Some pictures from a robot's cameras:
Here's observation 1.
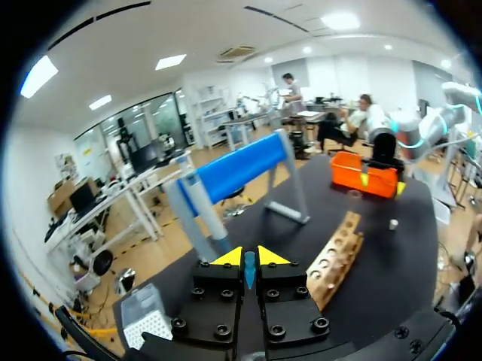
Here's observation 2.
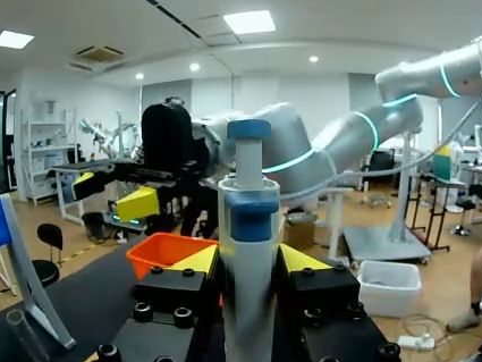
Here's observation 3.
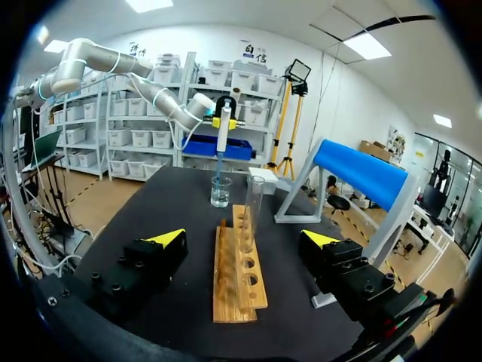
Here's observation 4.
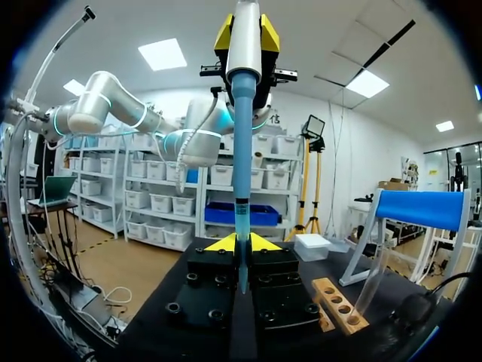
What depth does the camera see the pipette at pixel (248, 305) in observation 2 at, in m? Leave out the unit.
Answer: 0.10
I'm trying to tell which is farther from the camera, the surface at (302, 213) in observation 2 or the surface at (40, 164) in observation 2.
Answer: surface at (40, 164) in observation 2
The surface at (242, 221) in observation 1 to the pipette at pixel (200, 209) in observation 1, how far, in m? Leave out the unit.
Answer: 0.30
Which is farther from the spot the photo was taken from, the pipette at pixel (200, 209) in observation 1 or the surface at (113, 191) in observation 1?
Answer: surface at (113, 191) in observation 1
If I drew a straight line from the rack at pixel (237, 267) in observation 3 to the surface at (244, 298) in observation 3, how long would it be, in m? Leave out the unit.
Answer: 0.05
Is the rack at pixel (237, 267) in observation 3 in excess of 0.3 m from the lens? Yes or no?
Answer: No
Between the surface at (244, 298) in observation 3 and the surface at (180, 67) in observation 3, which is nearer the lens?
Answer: surface at (244, 298) in observation 3
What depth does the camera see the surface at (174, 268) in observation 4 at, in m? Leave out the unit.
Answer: 0.37
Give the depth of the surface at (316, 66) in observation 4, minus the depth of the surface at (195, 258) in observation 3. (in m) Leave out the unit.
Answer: 1.31
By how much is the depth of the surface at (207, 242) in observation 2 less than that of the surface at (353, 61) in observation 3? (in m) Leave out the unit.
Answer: 1.17
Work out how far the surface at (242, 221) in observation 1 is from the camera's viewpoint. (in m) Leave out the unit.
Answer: 0.52
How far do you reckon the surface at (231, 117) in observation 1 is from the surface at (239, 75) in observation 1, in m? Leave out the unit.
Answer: 1.63
